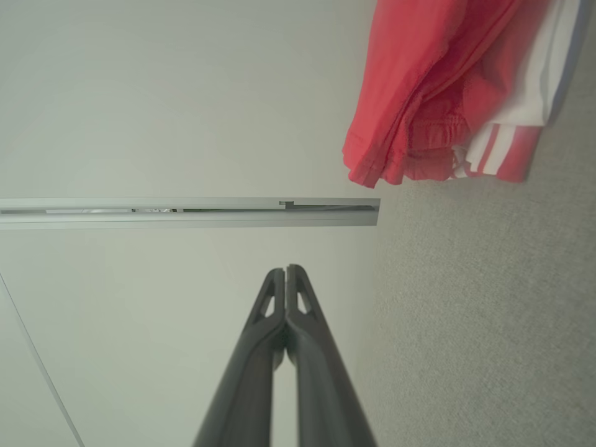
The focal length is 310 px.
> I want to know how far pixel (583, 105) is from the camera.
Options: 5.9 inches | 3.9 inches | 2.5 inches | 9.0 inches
5.9 inches
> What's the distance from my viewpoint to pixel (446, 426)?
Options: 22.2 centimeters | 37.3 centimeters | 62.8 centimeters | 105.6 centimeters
22.2 centimeters
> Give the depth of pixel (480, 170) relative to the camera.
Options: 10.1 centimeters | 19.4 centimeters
19.4 centimeters
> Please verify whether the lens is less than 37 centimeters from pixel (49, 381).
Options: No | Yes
No
